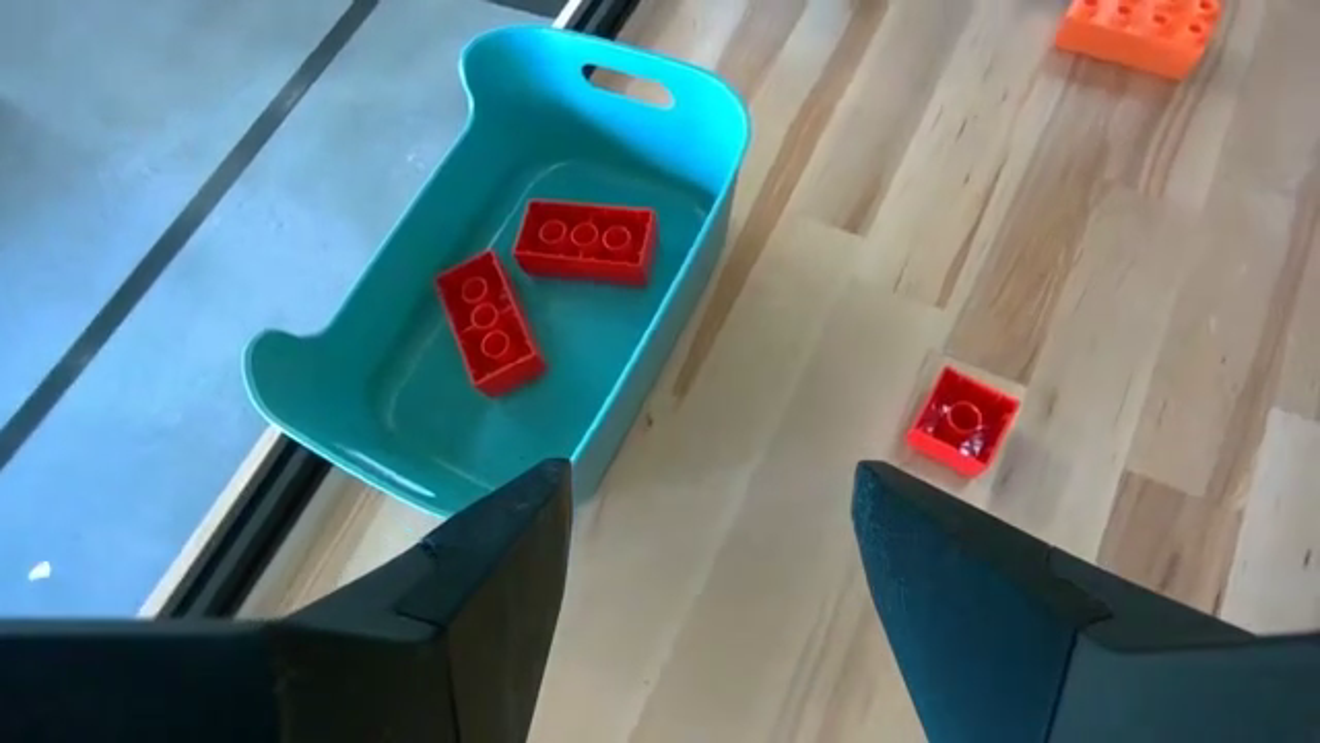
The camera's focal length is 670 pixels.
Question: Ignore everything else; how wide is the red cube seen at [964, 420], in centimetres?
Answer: about 3.1 cm

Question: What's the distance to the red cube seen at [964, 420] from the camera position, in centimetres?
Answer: about 26.8 cm

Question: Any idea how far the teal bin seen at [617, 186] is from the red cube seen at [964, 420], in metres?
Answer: about 0.202 m

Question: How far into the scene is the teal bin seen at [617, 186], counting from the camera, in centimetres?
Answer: about 34.7 cm

